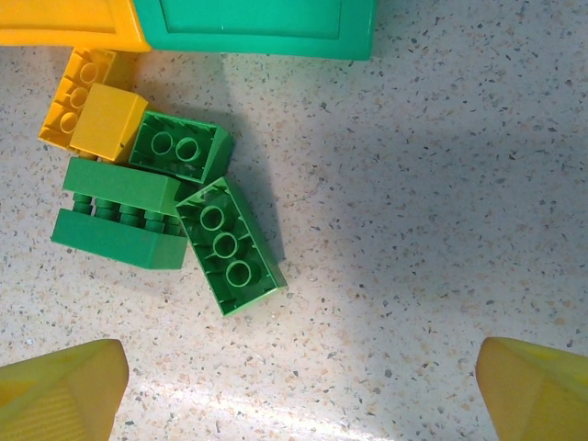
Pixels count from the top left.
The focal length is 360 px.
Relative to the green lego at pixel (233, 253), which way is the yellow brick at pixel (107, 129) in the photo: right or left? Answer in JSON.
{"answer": "left"}
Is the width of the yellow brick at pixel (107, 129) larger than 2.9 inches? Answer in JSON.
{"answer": false}
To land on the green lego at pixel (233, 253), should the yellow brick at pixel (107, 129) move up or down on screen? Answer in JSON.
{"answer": "down"}
